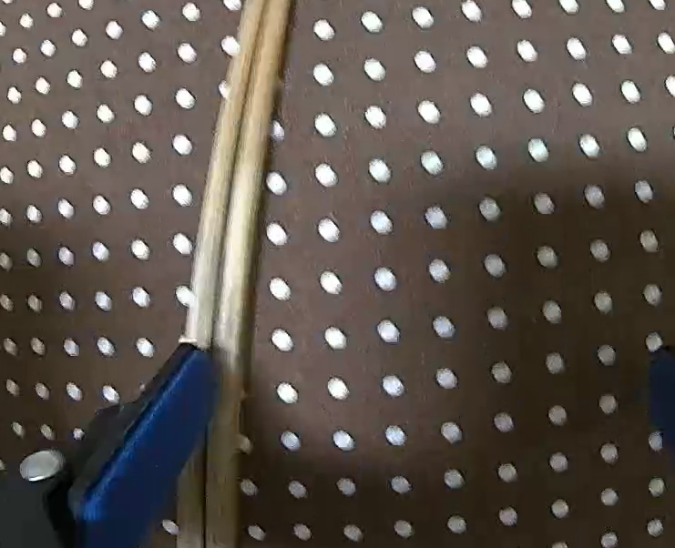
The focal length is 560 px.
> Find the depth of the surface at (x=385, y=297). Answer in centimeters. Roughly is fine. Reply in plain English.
In camera coordinates, the surface at (x=385, y=297) has a depth of 10 cm.
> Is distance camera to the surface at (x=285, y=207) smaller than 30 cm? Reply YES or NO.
YES
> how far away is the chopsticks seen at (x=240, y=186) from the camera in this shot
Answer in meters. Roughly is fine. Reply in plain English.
The z-distance from the camera to the chopsticks seen at (x=240, y=186) is 0.11 m.
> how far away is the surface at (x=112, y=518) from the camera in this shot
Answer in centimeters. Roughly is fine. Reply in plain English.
The camera sees the surface at (x=112, y=518) at a depth of 7 cm.
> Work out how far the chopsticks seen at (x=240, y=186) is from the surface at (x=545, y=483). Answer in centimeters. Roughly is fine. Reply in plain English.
As the crow flies, the chopsticks seen at (x=240, y=186) to the surface at (x=545, y=483) is 8 cm.
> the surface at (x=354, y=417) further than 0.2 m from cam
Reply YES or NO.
NO
